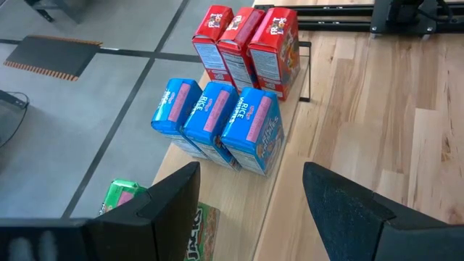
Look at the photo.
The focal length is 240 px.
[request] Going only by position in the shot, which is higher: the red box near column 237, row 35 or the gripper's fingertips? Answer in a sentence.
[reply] The red box near column 237, row 35 is higher in the shot.
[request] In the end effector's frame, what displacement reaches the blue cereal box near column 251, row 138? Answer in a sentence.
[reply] Measured from the fingertips in the tool frame, the blue cereal box near column 251, row 138 lies 0.009 m to the right, 0.034 m down and 0.132 m forward.
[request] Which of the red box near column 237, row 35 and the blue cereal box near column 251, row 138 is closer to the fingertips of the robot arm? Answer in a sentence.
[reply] Among the red box near column 237, row 35 and the blue cereal box near column 251, row 138, the end effector's fingertips are closer to the blue cereal box.
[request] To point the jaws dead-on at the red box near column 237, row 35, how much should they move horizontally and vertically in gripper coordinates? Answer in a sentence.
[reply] To line the gripper up with the red box near column 237, row 35 in its own frame, it should move 0.006 m to the left and 0.070 m up.
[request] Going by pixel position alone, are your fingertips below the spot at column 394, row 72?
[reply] Yes.
